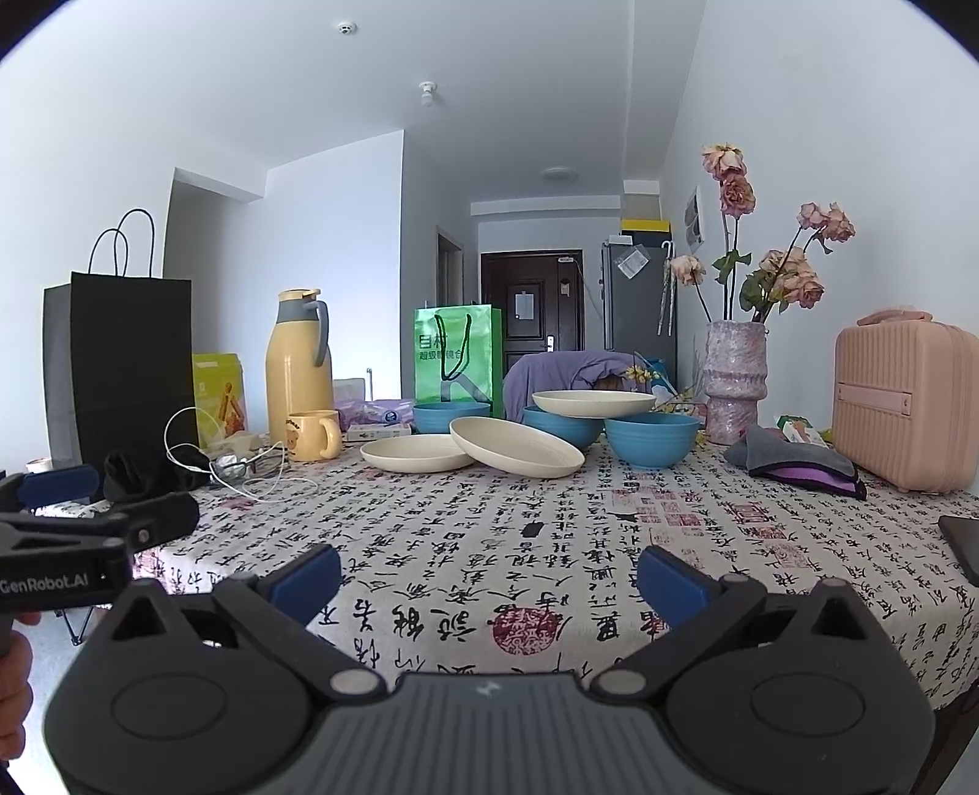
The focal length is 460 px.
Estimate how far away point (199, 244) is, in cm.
331.3
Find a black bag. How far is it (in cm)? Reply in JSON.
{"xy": [117, 335], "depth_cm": 46.5}
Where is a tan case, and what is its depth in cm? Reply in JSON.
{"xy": [878, 423], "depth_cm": 47.7}
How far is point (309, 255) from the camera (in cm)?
309.3
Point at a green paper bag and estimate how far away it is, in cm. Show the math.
Location: (457, 340)
Opposite edges: (415, 362), (502, 361)
Apparent span = √((502 − 415)² + (362 − 361)²) = 87 px
Actual span ≈ 18.0 cm
Depth = focal length × actual span / apparent span = 460 × 18.0 / 87 = 95.2 cm
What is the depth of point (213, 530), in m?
0.388
